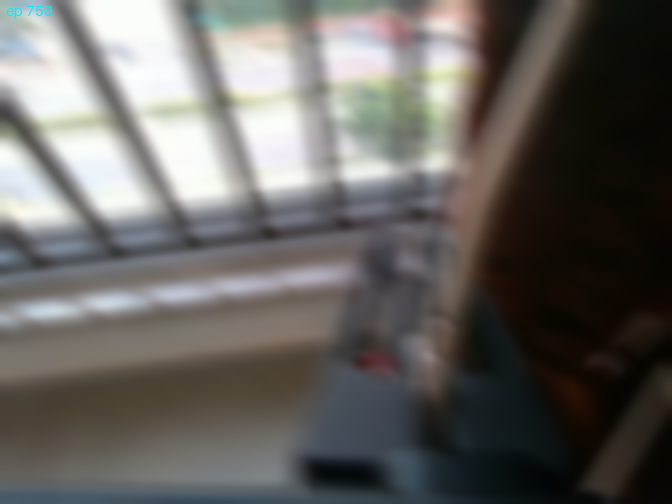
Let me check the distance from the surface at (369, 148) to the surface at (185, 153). 310 mm
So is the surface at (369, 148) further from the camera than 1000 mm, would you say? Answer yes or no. no
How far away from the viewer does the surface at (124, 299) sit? 851 mm
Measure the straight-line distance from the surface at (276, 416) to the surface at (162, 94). 667 mm
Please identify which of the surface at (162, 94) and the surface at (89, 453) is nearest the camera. the surface at (162, 94)
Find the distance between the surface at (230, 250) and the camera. 894 mm
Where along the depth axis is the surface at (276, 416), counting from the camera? 981 mm
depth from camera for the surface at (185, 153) 778 mm
